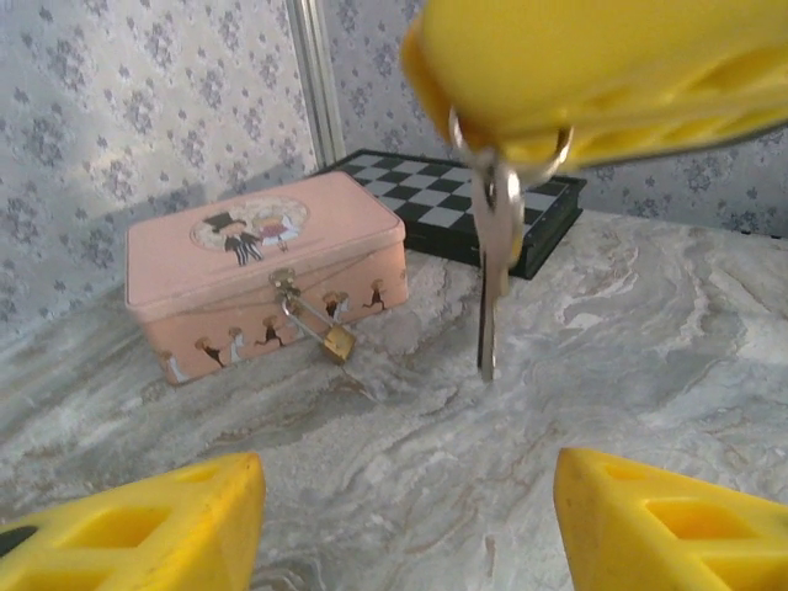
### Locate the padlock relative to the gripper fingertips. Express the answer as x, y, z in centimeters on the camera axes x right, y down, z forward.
[-5.6, 0.5, 32.9]

